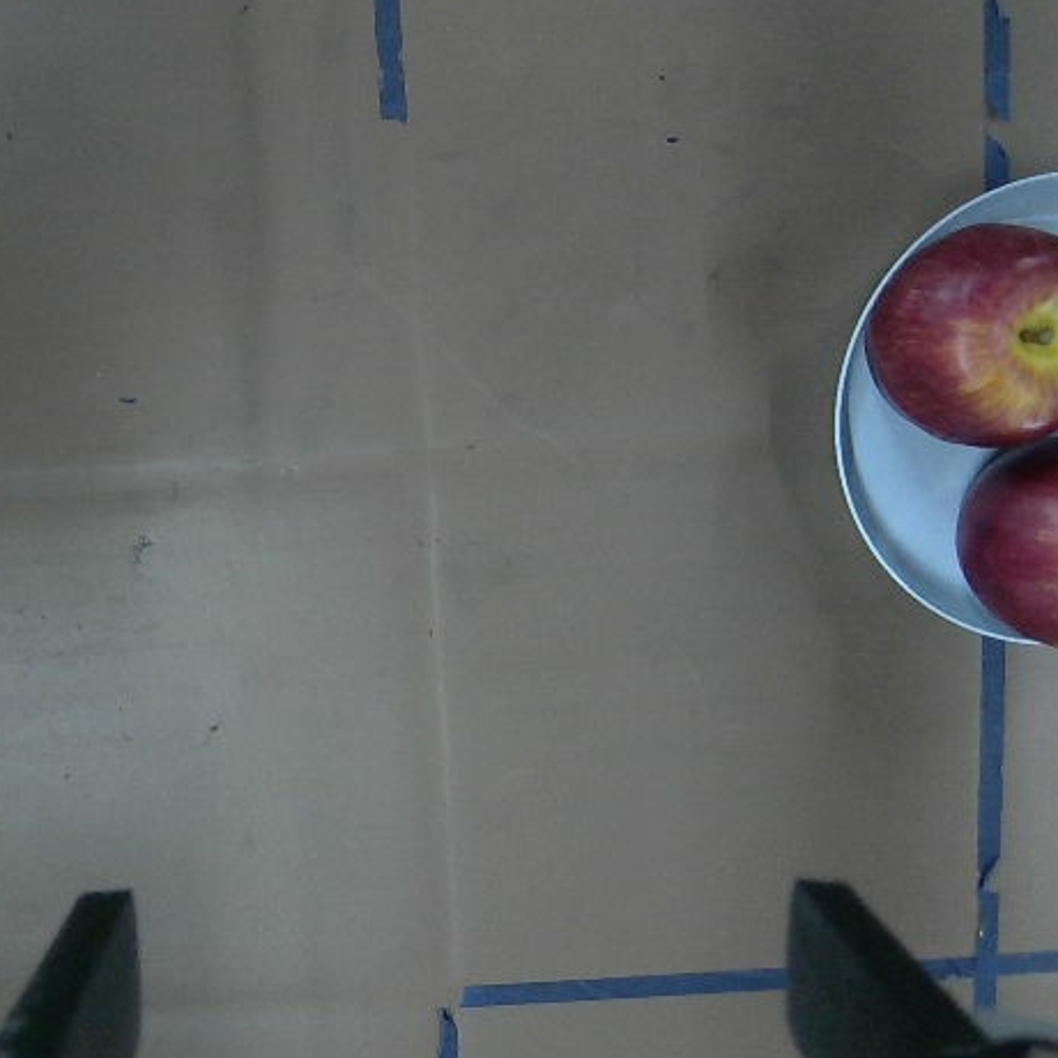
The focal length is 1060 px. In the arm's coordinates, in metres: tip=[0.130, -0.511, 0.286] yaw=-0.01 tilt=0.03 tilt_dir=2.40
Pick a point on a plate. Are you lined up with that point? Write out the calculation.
Plate: at (907, 479)
Spot straight below the gripper: (423, 615)
Error right in the image ≈ 0.195 m
Error up in the image ≈ 0.054 m
Image right, in the arm's axes = (cos(yaw), sin(yaw)) = (cos(-0.01), sin(-0.01)) = (1.000, -0.010)
Image up, in the arm's axes = (-sin(yaw), cos(yaw)) = (0.010, 1.000)
Move = error right × image right + error up × image up = 0.195 × (1.000, -0.010) + 0.054 × (0.010, 1.000) = (0.196, 0.052) m
Target = tip + move = (0.130, -0.511) + (0.196, 0.052) = (0.326, -0.459) m
Length of the move = √(0.196² + 0.052²) = 0.203 m
Lined up (within 0.02 m)? 0.203 ≥ 0.02, so no
